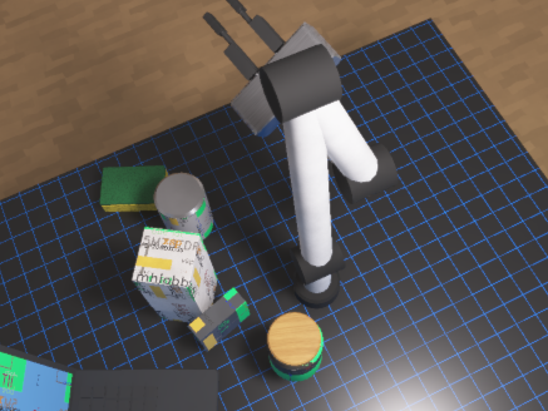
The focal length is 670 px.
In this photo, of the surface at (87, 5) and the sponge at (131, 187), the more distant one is the surface at (87, 5).
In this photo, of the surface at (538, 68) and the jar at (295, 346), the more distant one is the surface at (538, 68).
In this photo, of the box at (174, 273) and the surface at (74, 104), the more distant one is the surface at (74, 104).
